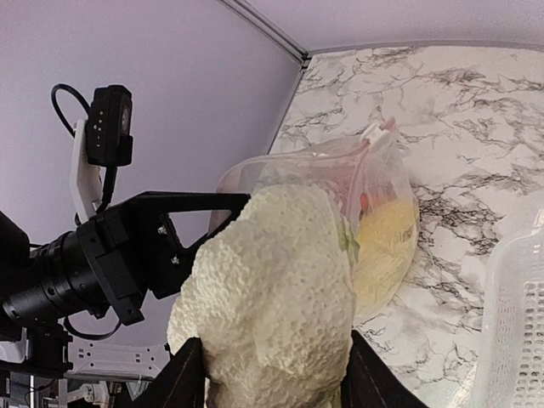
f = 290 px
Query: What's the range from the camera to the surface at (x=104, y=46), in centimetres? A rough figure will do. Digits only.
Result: 48
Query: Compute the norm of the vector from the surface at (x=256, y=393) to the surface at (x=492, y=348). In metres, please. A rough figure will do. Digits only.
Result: 0.25
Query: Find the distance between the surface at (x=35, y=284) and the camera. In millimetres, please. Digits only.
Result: 153
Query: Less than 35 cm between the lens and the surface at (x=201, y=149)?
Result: No
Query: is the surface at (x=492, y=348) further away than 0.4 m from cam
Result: No
